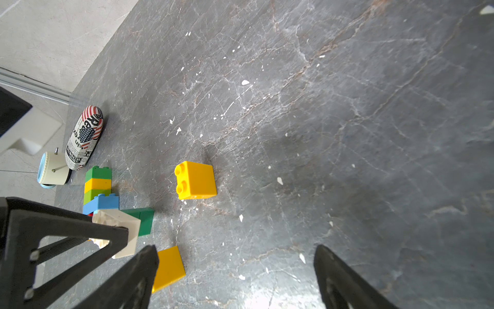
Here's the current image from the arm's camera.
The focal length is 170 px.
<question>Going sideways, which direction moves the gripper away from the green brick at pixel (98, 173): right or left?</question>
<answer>Right</answer>
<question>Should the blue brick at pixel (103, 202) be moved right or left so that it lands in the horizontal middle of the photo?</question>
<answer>Right</answer>
